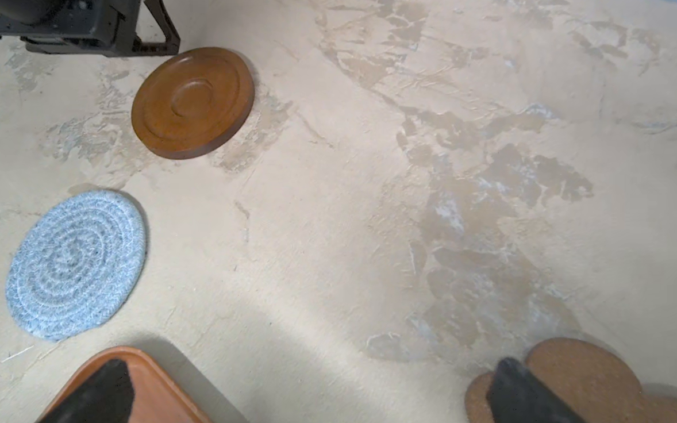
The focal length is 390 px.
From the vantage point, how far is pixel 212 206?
0.29m

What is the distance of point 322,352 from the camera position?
0.785 feet

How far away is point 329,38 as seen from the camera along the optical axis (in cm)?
34.1

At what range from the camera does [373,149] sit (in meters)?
0.29

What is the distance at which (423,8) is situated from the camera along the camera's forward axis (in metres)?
0.34

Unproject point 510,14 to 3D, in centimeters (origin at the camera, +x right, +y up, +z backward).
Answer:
(14.5, 15.8, -32.5)

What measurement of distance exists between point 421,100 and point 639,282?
0.556ft

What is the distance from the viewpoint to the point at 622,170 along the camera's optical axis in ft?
0.85

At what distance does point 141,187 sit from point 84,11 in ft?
0.44

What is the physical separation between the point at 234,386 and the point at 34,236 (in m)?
0.20

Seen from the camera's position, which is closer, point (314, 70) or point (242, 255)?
point (242, 255)

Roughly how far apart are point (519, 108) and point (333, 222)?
0.16 metres

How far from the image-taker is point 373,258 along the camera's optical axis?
0.26m

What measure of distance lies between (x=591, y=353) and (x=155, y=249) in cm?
27.2

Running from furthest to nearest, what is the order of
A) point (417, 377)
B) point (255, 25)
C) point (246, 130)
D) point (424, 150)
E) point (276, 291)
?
point (255, 25) > point (246, 130) > point (424, 150) > point (276, 291) > point (417, 377)

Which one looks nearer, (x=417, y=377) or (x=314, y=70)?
(x=417, y=377)

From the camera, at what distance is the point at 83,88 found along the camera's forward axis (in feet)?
1.17

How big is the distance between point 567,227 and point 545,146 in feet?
0.18

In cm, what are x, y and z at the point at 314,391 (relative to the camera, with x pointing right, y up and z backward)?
(-1.5, -9.4, -23.2)

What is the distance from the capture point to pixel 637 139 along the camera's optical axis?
10.53 inches

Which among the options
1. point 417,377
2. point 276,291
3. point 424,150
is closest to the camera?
point 417,377

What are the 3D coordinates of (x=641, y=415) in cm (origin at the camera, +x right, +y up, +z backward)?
(14.2, -8.9, -20.7)
